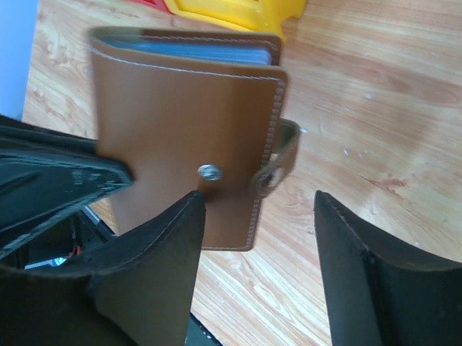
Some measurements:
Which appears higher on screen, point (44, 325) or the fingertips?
the fingertips
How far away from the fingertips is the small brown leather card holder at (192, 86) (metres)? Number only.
0.058
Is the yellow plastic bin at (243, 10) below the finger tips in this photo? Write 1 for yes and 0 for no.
0
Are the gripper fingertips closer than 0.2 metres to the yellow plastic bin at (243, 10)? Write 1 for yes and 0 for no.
1
